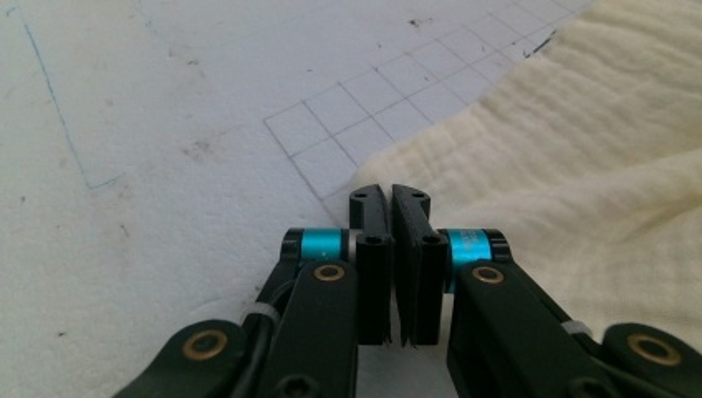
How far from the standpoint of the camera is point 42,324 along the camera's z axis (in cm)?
10.9

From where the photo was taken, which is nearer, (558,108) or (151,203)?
(151,203)

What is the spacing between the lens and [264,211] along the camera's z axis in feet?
0.428

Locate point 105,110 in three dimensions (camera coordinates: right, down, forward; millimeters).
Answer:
(-108, -39, 156)

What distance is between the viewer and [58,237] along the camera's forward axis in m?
0.124

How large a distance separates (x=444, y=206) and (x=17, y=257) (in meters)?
0.145

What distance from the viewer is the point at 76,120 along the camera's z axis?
153 mm

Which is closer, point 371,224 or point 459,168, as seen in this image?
point 371,224

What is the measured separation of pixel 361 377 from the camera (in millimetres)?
102

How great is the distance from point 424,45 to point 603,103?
3.35 inches

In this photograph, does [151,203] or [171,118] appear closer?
[151,203]

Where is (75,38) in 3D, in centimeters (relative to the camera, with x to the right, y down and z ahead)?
(-14.1, -8.2, 18.2)

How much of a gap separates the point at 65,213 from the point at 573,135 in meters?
0.197

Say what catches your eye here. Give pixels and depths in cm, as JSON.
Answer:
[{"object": "cloth", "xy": [578, 166], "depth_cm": 13.3}]

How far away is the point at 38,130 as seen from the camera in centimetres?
15.0

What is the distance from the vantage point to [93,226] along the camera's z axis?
0.127 m

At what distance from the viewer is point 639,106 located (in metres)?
0.151

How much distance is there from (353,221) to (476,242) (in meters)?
0.034
